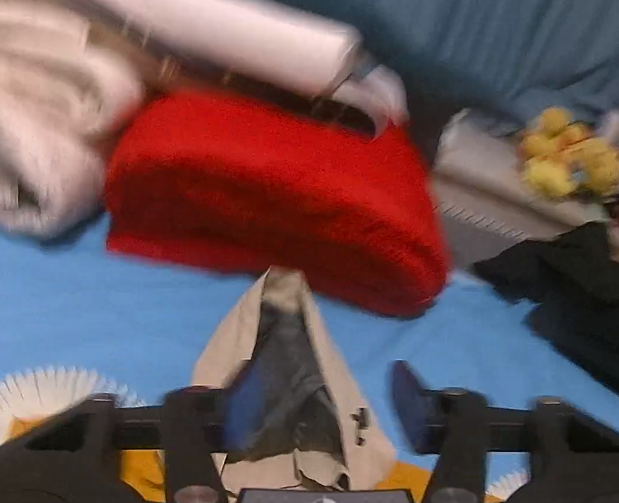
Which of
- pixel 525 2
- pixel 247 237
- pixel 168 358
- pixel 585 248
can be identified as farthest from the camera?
pixel 525 2

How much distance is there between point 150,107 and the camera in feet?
2.138

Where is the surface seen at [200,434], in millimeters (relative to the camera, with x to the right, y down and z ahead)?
(-22, 36, 81)

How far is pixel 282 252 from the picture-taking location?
67.3 cm

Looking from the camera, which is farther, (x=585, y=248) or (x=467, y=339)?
(x=585, y=248)

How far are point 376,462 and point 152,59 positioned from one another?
646mm

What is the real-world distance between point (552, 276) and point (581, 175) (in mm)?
467

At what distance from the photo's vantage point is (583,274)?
867 millimetres

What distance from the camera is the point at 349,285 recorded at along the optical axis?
2.300 feet

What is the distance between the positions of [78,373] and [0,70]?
1.683 ft

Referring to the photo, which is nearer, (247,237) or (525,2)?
(247,237)

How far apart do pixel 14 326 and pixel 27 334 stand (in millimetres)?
27

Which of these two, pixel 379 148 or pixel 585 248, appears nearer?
pixel 379 148

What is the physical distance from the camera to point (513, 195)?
113.1 centimetres

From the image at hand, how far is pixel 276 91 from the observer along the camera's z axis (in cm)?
64.5

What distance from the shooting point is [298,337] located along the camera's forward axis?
21.08 inches

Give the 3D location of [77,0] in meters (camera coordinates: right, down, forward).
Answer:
(-0.377, -0.405, 0.551)

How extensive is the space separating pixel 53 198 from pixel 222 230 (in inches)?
10.67

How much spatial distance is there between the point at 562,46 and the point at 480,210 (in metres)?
1.018

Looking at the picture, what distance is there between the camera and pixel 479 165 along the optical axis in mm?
1197

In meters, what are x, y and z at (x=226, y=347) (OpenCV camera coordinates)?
(-0.105, 0.119, 0.538)

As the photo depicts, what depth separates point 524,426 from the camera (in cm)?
8.2

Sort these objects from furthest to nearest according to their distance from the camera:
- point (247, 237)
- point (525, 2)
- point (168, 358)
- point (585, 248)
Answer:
point (525, 2) → point (585, 248) → point (247, 237) → point (168, 358)
